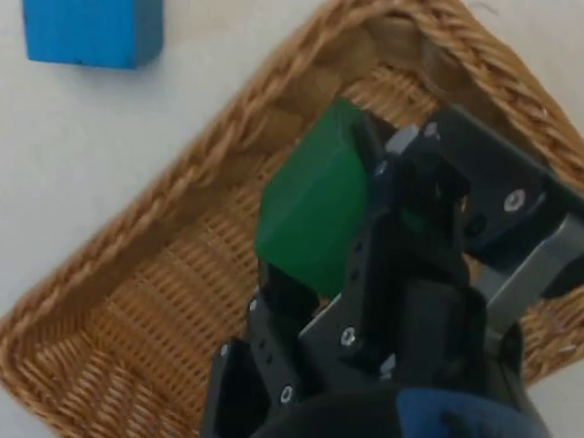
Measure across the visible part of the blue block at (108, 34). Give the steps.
True size ≈ 6.3 cm
Endpoints: (25, 34), (161, 34)
Size in pixels = 161 - 25 = 136 px
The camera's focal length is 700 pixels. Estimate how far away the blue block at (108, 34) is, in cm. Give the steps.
Distance from the camera = focal length · true size / size in pixels = 700 · 6.3 / 136 = 32.4 cm
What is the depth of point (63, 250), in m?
0.413
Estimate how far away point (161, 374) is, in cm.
42.8
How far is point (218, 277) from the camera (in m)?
0.388
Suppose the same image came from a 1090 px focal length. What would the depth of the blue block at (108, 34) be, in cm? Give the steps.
Distance from the camera = focal length · true size / size in pixels = 1090 · 6.3 / 136 = 50.5 cm
